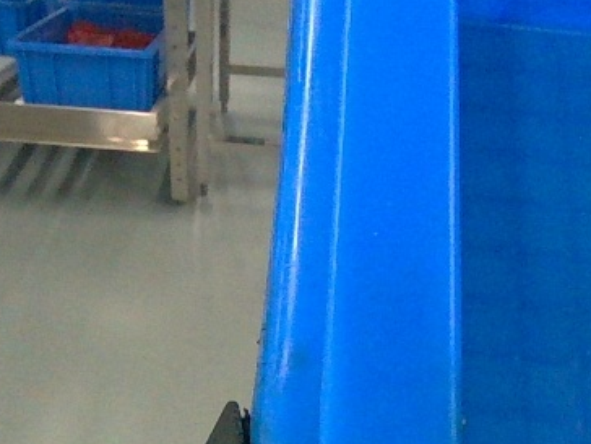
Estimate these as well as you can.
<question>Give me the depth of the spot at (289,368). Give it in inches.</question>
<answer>3.0 inches</answer>
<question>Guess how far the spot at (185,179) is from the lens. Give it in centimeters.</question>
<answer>181.5 centimeters</answer>
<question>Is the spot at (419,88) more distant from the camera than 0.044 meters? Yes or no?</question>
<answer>yes</answer>
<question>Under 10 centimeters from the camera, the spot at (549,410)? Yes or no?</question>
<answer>no</answer>
